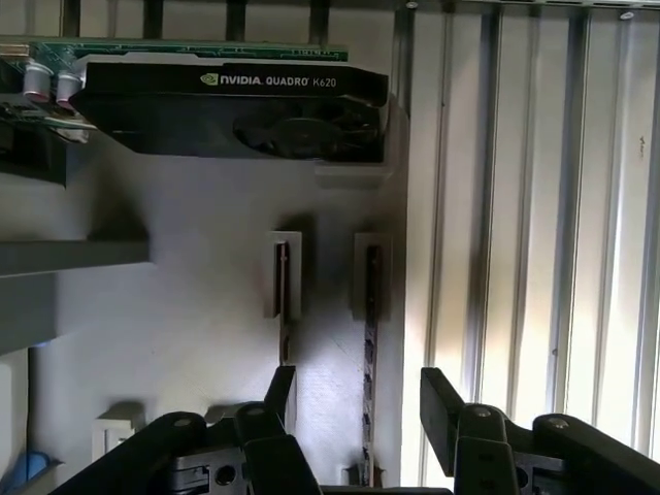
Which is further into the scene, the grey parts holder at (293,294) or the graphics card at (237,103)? The grey parts holder.
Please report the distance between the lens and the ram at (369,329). 17.4 cm.
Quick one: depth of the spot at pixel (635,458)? 8.7 cm.
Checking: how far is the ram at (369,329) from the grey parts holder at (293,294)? 3.8 cm.
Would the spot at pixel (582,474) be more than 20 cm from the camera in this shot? No.
